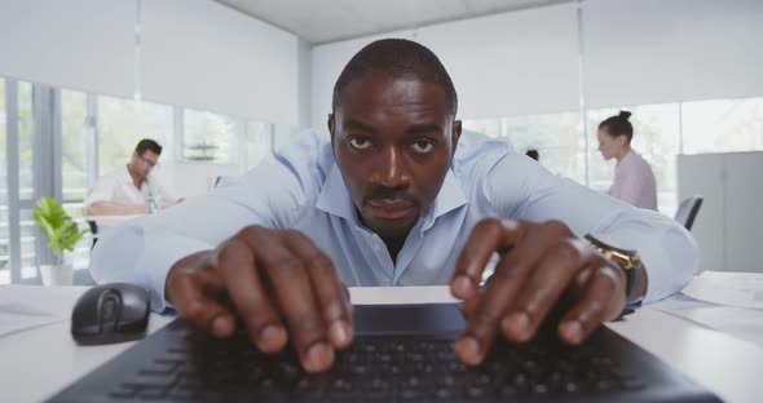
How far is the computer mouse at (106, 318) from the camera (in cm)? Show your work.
Endpoints: (71, 314), (150, 314)
Physical span ≈ 9.4 cm
Span in pixels = 150 - 71 = 79 px
Focal length ≈ 510 px
Distance from the camera = focal length · physical span / span in pixels = 510 · 9.4 / 79 = 60.7 cm
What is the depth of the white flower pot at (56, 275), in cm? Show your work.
Endpoints: (40, 274), (73, 274)
Physical span ≈ 26.2 cm
Span in pixels = 73 - 40 = 33 px
Distance from the camera = focal length · physical span / span in pixels = 510 · 26.2 / 33 = 404.9 cm
